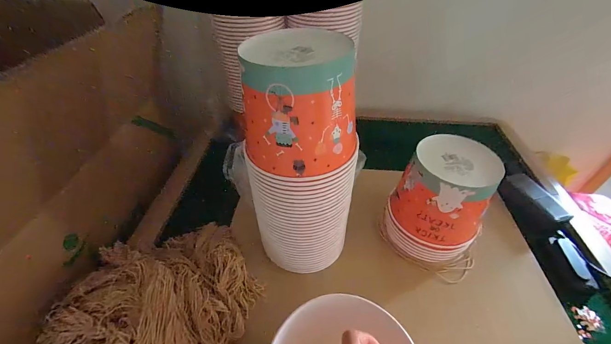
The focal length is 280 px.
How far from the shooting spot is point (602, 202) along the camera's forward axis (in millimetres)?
832

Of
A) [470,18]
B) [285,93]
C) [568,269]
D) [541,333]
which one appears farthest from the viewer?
[470,18]

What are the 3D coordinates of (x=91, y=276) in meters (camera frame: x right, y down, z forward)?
(-0.343, 0.168, 0.444)

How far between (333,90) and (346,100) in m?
0.029

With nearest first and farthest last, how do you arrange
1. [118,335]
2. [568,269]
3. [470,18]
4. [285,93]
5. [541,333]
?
[285,93] → [118,335] → [541,333] → [568,269] → [470,18]

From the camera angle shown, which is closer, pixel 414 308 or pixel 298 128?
pixel 298 128

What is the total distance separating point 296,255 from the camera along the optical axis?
0.479 m

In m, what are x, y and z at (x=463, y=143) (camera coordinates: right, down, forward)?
(0.266, -0.048, 0.467)

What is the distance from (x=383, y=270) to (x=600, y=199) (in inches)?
31.45

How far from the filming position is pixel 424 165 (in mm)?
430

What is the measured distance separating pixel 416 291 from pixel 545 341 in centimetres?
18.5

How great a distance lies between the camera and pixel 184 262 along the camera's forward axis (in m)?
0.461

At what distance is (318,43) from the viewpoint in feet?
1.072

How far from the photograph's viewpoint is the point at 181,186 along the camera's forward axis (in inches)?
26.54

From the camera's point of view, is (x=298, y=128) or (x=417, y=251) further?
(x=417, y=251)

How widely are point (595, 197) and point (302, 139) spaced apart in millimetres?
1051

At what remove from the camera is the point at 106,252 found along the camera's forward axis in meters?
0.484

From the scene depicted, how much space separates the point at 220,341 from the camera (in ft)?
1.259

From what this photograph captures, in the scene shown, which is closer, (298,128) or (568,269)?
(298,128)

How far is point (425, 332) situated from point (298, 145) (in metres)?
0.414

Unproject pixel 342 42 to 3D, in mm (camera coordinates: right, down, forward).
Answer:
(44, -152, 324)

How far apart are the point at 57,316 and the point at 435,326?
0.586m

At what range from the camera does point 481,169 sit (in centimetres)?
43.0
